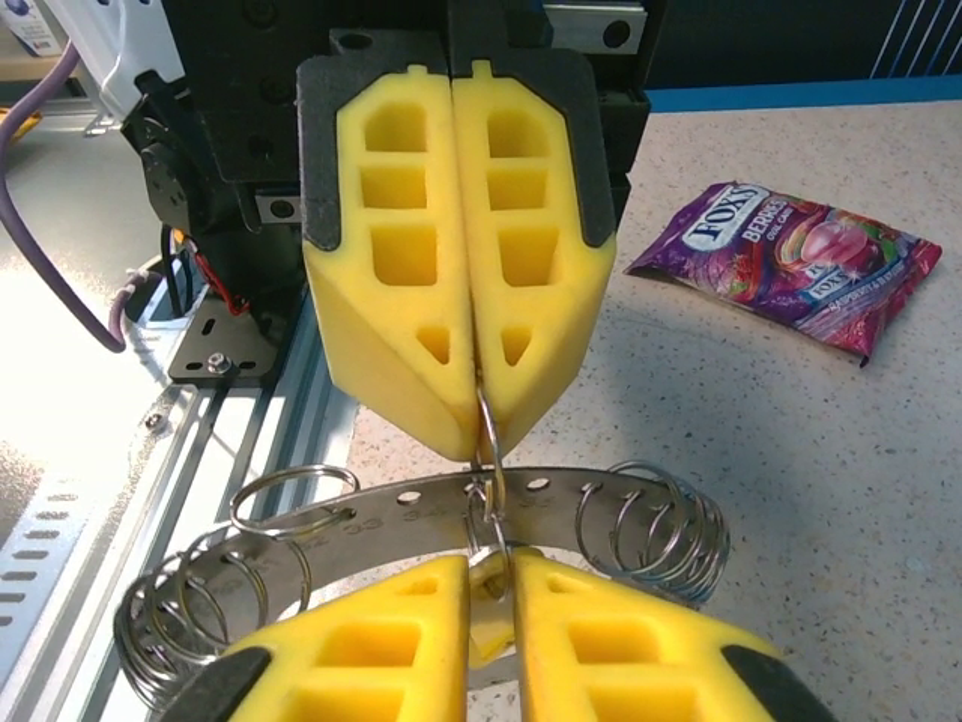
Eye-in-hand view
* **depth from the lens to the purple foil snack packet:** 36.2 cm
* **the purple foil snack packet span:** 16.1 cm
